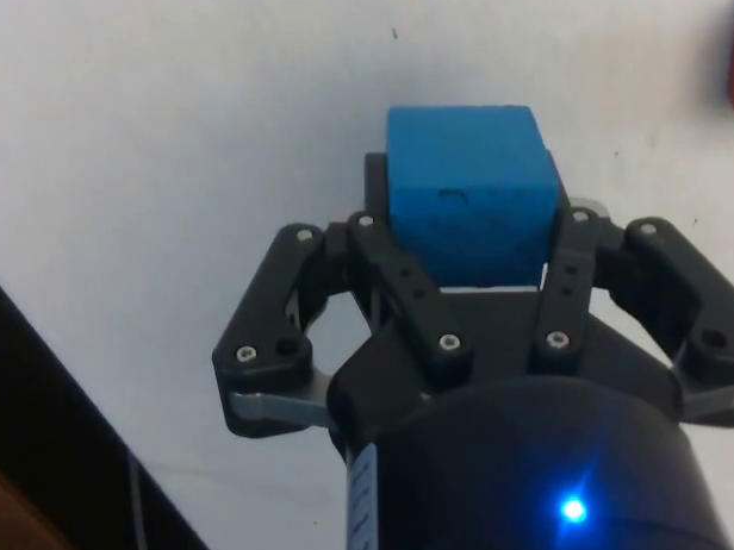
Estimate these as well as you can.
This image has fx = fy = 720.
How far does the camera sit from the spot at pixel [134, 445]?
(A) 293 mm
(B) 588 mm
(B) 588 mm
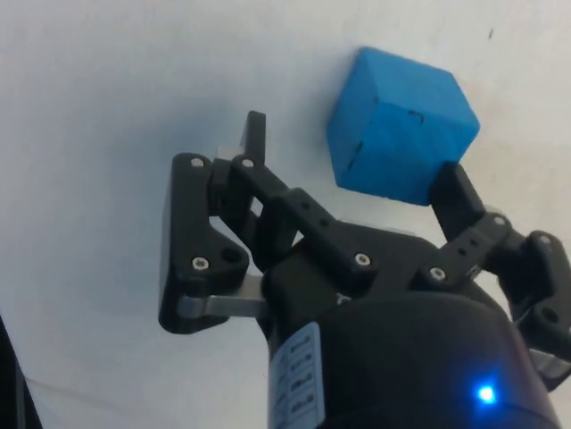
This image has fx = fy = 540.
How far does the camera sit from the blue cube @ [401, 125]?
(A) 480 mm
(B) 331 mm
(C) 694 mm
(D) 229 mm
(D) 229 mm
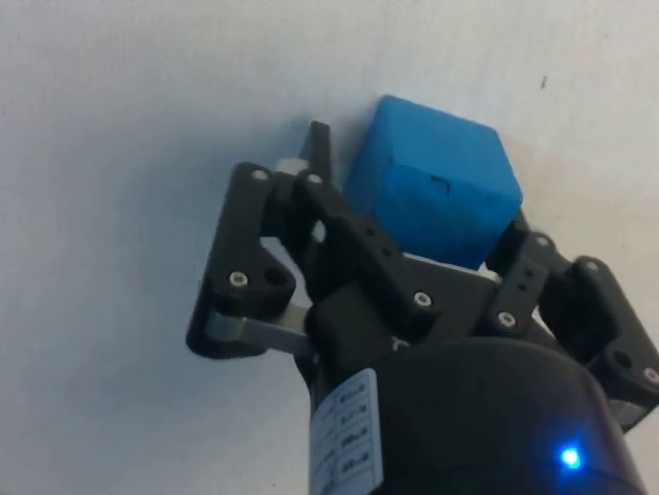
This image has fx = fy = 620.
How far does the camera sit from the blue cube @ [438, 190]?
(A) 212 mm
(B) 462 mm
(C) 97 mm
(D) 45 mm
(A) 212 mm
